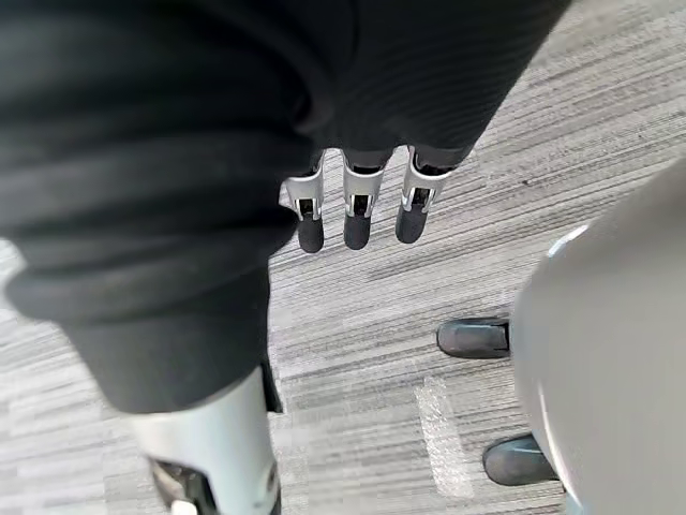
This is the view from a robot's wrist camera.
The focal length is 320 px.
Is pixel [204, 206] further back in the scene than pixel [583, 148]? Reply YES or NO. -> NO
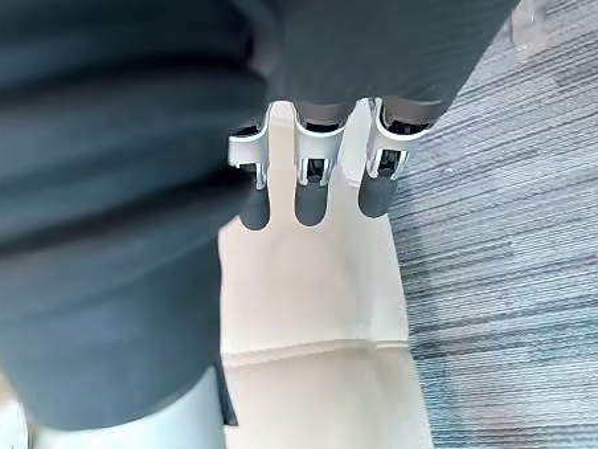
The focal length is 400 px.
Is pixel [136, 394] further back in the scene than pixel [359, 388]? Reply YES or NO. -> NO
